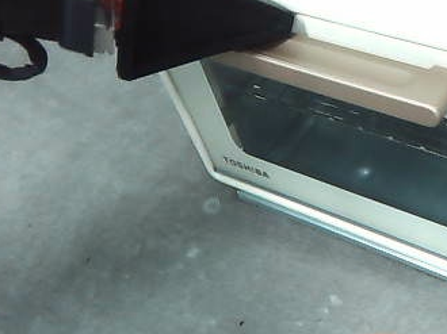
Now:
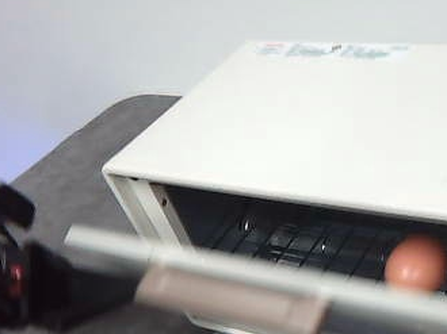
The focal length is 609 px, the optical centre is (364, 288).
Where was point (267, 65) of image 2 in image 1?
out of view
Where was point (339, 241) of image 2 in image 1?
hidden
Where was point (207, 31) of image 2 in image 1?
out of view
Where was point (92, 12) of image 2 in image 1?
out of view
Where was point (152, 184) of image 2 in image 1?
out of view
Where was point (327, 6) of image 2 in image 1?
out of view
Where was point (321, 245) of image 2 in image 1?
hidden
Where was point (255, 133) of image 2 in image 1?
out of view
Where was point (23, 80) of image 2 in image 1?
out of view
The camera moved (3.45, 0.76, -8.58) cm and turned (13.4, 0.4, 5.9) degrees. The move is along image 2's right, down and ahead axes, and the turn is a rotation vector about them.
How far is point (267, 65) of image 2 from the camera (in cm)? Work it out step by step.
In image 1: out of view, so can't triangulate
Estimated depth ≈ 51.6 cm
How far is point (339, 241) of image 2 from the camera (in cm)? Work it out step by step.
In image 1: hidden, so can't triangulate
Estimated depth ≈ 60.4 cm
